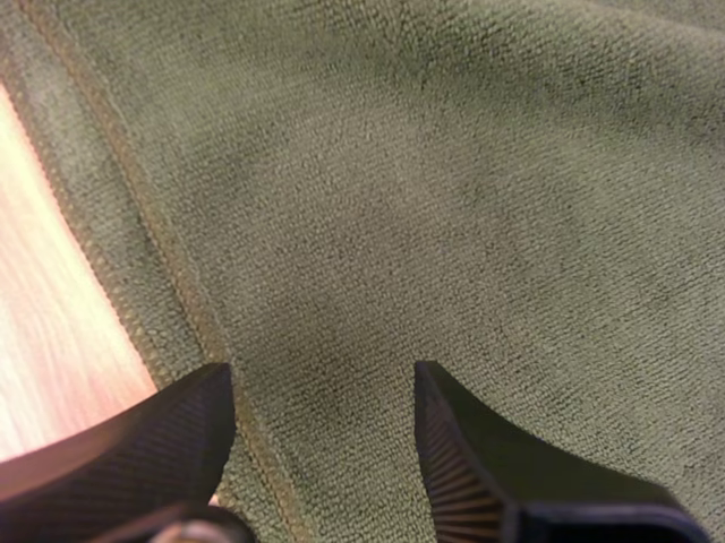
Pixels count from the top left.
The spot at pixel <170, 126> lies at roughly 0.14 m from the camera.
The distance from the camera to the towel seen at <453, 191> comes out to 0.16 m.
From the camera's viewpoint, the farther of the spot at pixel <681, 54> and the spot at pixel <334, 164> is the spot at pixel <681, 54>.
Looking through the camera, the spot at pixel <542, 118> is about 0.17 m away.
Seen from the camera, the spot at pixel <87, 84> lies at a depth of 0.13 m.
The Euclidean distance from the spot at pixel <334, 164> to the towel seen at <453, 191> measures 0.04 m.
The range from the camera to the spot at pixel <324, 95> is 0.15 m.
